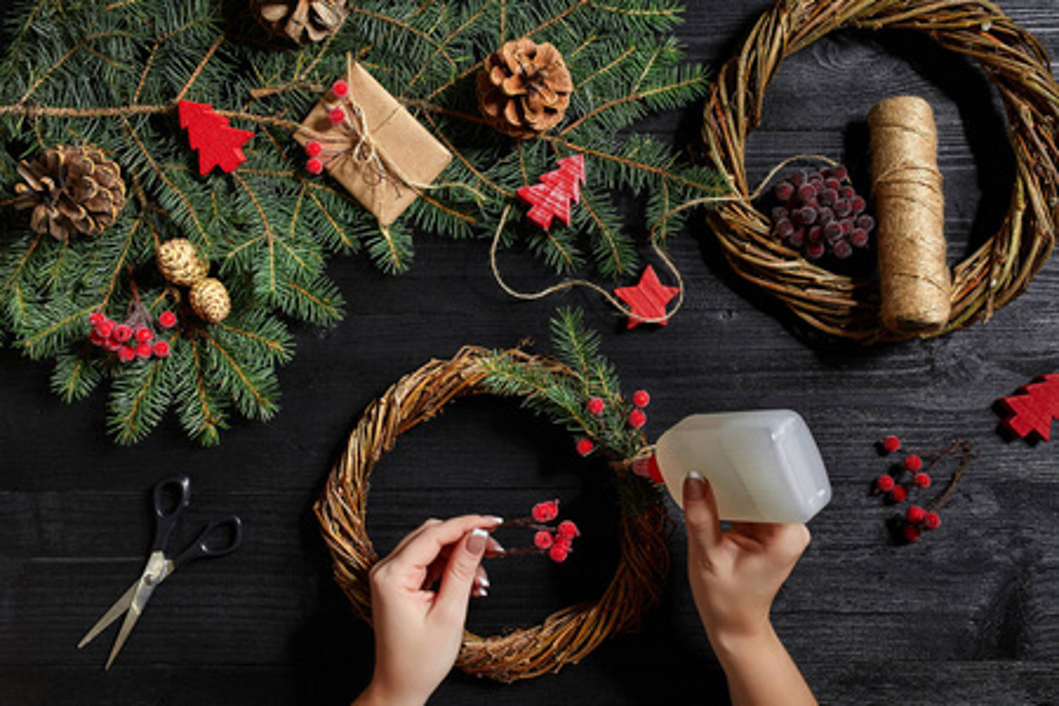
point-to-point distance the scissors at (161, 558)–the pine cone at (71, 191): 11 inches
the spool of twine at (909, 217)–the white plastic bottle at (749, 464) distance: 10 inches
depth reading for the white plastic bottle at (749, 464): 32 inches
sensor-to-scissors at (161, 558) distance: 38 inches
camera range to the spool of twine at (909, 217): 37 inches
